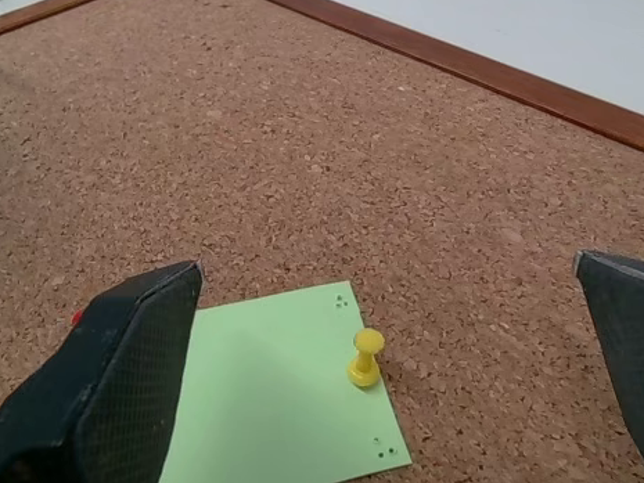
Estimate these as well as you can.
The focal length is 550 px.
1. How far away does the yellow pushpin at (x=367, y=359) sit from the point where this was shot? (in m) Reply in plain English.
It's 0.122 metres away.
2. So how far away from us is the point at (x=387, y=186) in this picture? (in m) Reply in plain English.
About 0.174 metres from the camera.
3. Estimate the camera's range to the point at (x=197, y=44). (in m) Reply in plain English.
It's roughly 0.249 metres from the lens.
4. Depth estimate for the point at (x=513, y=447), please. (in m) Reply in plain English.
Approximately 0.115 metres.
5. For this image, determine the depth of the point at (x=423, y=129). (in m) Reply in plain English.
About 0.193 metres.
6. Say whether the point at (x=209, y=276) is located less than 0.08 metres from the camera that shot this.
Nope
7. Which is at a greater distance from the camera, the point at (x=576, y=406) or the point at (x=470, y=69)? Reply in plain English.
The point at (x=470, y=69) is the more distant one.
